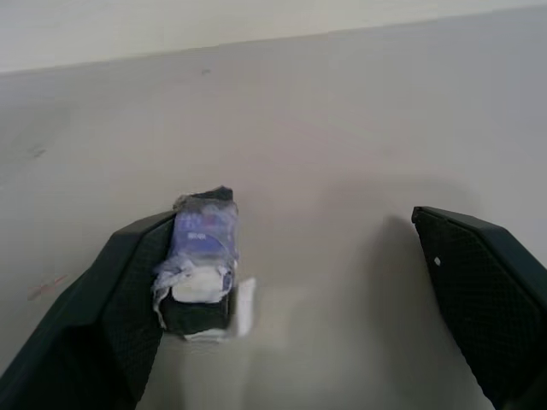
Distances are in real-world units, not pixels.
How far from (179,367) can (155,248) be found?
3.0 centimetres

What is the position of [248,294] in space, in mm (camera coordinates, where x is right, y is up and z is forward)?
(-6, -25, 93)

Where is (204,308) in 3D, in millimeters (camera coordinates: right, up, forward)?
(-16, -26, 83)

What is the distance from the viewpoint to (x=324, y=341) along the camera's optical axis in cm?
8.3

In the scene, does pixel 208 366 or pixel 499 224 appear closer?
pixel 208 366

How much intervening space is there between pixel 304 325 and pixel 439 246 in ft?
0.128

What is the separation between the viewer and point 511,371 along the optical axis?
0.062 m

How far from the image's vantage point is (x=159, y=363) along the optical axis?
0.083m

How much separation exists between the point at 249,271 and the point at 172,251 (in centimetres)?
2.5

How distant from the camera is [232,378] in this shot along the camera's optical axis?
79mm

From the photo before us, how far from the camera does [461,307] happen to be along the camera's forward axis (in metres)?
0.075

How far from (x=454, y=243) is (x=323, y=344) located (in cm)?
3.9

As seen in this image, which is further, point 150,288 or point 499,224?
point 499,224

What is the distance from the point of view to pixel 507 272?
0.205ft

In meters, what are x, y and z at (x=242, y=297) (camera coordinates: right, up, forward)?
(-0.007, -0.026, 0.092)

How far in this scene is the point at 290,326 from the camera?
0.086 meters

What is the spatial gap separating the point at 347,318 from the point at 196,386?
40mm

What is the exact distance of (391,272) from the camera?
9.5cm

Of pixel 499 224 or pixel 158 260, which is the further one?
pixel 499 224

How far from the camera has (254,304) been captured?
9.1 cm

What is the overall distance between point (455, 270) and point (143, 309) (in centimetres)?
7.0
